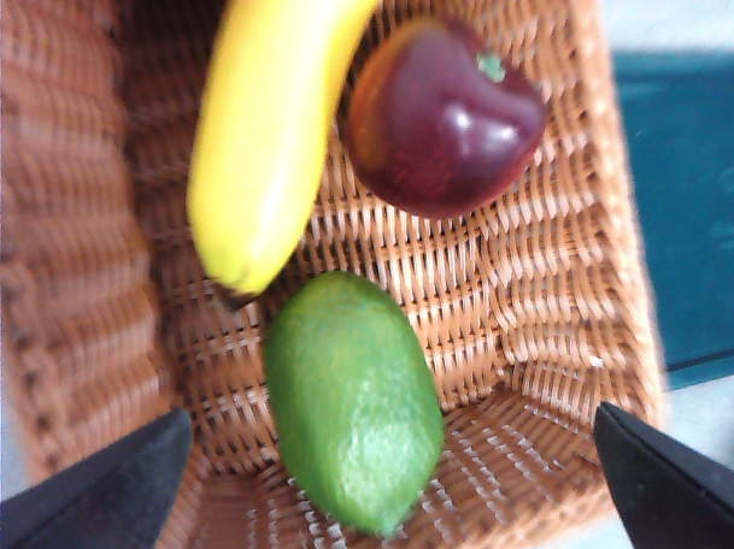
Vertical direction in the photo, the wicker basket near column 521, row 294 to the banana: up.
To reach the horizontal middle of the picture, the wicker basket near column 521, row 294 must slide left.
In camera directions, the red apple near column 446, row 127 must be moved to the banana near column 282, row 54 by 5.1 cm to the left, 2.4 cm up and 0.4 cm forward.
